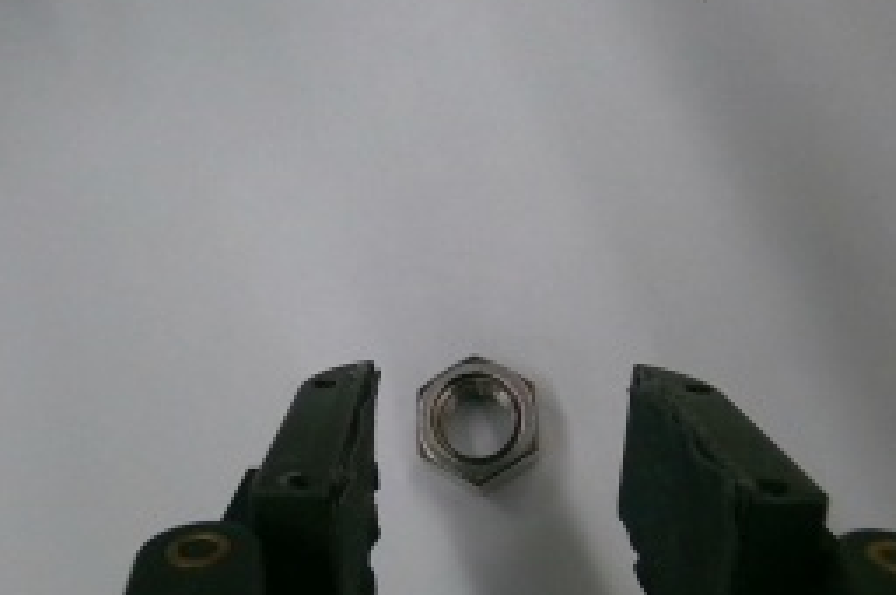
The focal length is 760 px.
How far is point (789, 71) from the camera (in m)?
0.154
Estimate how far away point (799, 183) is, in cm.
14.7
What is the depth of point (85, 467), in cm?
14.8
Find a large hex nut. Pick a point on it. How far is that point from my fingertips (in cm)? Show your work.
Where the fingertips would meet: pixel (486, 411), depth ~ 11.2 cm
Large hex nut: pixel (481, 379), depth ~ 13.3 cm
Forward = object depth - fingertip depth = 13.3 - 11.2 = 2.1 cm
Right of the fingertips ~ 0.1 cm
Down from the fingertips ~ -0.4 cm
Total distance = sqrt(forward**2 + right**2 + down**2) = sqrt(2.1**2 + 0.1**2 + (-0.4)**2) = 2.1 cm
